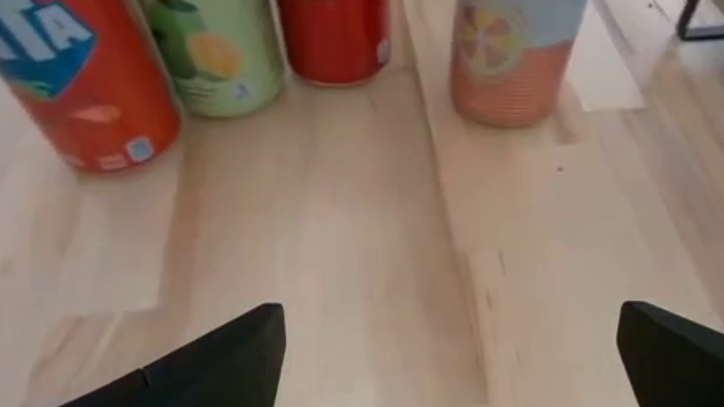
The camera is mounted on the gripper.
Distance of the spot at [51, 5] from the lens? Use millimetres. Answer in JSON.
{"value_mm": 219}
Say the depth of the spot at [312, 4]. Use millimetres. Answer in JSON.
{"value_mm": 284}
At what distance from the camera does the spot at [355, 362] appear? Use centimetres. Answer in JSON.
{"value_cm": 22.1}
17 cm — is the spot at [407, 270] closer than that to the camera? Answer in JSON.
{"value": false}
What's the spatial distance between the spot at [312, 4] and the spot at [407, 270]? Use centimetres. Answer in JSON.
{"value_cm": 14.7}
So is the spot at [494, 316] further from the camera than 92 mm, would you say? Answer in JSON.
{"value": true}
